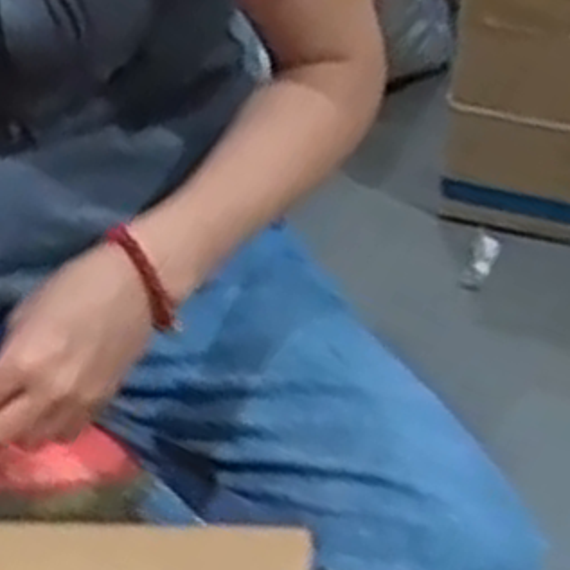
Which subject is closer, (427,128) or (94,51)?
(94,51)

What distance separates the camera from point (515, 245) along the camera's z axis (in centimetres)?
151.2

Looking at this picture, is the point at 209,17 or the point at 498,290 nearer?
the point at 209,17

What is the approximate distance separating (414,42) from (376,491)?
3.713 ft

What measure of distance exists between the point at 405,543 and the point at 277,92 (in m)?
0.264

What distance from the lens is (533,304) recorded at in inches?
57.09

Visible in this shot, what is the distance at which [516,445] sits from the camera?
4.762ft

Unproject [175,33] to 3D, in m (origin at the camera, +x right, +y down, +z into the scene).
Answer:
(-0.063, -0.147, 0.810)

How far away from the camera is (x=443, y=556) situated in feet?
2.349

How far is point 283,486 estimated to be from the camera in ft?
2.568

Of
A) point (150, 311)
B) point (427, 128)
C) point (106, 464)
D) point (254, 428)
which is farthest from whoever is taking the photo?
point (427, 128)

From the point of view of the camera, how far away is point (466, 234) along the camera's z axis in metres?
1.546

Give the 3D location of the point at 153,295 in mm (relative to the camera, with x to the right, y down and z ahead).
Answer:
(-68, 6, 721)

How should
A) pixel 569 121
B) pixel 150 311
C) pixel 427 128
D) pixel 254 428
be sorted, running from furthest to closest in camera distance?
pixel 427 128
pixel 569 121
pixel 254 428
pixel 150 311

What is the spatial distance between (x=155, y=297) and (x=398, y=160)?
36.91 inches

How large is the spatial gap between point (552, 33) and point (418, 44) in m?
0.413

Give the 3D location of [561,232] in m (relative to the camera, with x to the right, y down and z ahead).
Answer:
(0.312, -0.059, 1.517)

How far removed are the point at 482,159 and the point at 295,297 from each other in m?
0.696

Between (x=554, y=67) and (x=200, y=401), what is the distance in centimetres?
74.1

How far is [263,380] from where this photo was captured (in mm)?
807

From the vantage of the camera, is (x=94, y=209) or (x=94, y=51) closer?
(x=94, y=51)

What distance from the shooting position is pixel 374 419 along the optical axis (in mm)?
772

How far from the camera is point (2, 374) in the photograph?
69.8cm
